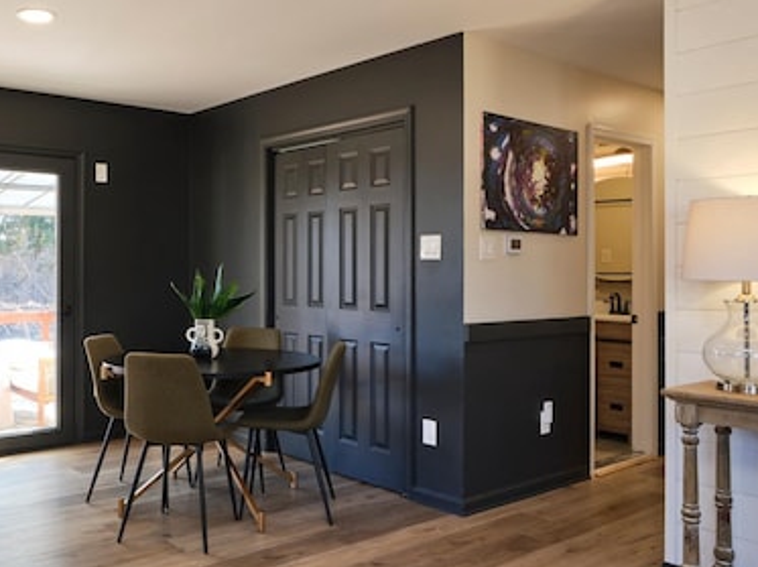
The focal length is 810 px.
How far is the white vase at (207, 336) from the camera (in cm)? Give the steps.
Edges: (205, 318), (205, 358)
Physical span ≈ 20.5 cm
Apparent span = 358 − 318 = 40 px
Depth = focal length × physical span ÷ apparent span = 810 × 20.5 ÷ 40 = 415.1 cm
